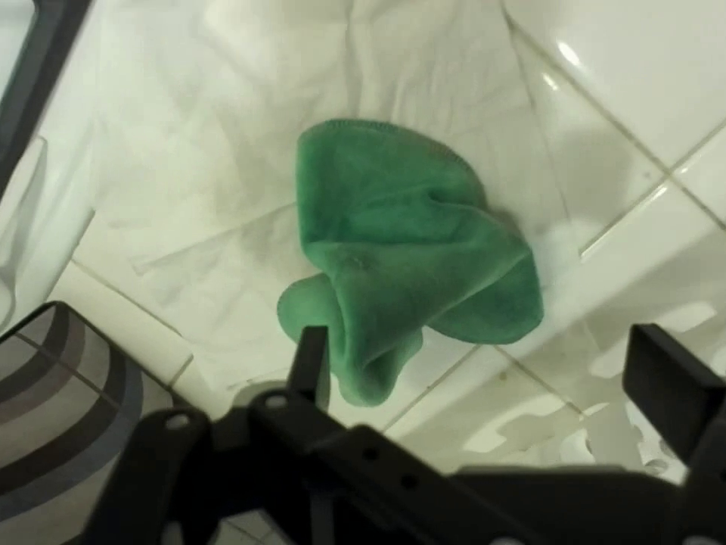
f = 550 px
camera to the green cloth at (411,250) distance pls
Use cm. About 21.8 centimeters.
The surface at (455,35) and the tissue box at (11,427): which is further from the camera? The tissue box at (11,427).
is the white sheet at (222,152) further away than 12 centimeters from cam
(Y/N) Y.
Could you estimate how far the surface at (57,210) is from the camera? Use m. About 0.301 meters.
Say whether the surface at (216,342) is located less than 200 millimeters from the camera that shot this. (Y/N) N.
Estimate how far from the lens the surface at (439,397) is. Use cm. About 30.5 centimeters.
